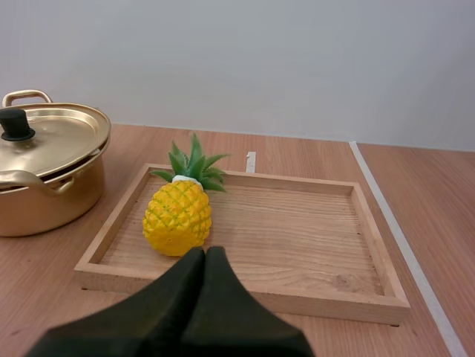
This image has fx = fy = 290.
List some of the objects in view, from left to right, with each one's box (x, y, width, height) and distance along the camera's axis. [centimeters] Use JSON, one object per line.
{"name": "gold pot lid", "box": [0, 91, 111, 85], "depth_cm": 28.6}
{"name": "gold metal pot", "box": [0, 91, 111, 146], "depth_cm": 24.4}
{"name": "wooden tray", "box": [75, 164, 335, 161], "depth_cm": 27.8}
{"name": "yellow toy pineapple", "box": [142, 134, 85, 123], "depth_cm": 22.7}

